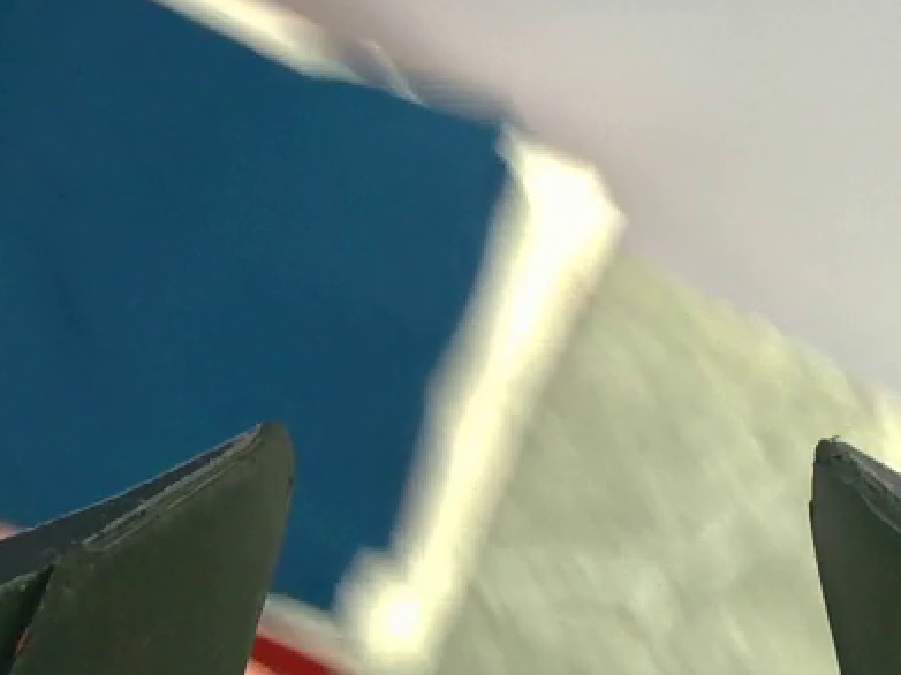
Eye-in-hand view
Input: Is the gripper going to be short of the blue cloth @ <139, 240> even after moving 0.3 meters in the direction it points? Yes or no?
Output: No.
